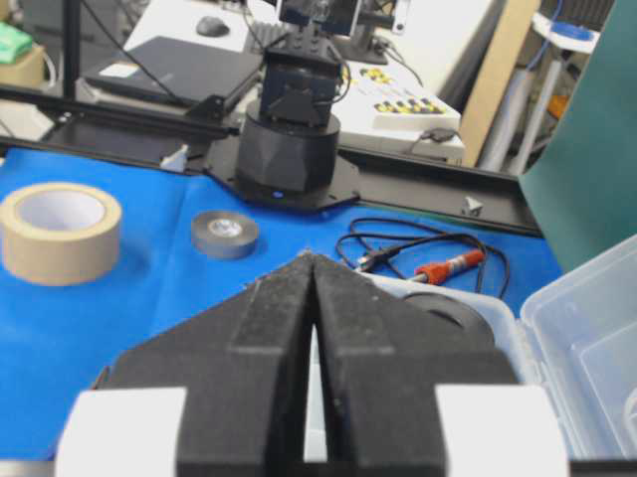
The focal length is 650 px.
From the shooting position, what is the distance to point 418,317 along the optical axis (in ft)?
0.37

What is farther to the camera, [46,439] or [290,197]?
[290,197]

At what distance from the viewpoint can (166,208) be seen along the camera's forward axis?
0.72 metres

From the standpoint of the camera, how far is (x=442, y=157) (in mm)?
1106

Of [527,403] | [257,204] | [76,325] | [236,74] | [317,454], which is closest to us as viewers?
[527,403]

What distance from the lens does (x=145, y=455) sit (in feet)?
0.26

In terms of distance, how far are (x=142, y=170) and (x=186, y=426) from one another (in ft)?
2.42

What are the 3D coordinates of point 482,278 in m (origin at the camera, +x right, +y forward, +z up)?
(0.175, 0.674, -0.032)

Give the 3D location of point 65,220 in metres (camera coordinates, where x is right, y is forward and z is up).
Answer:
(-0.240, 0.622, 0.027)

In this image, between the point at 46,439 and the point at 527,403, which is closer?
the point at 527,403

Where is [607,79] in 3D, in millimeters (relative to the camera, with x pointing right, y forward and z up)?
(301, 663, 174)

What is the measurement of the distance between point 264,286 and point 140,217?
1.944 feet

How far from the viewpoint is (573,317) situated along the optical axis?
0.49 meters

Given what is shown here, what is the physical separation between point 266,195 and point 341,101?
0.45 metres

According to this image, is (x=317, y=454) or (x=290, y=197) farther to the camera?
(x=290, y=197)

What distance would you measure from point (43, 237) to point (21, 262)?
0.125 feet

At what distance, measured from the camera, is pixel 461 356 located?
9.6cm

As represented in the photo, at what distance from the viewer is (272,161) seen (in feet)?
2.42

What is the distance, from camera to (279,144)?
2.380 ft

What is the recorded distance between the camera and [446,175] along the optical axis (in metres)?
0.89

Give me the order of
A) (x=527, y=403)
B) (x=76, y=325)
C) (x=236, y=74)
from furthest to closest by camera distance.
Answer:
(x=236, y=74), (x=76, y=325), (x=527, y=403)

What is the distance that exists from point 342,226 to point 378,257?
0.08m
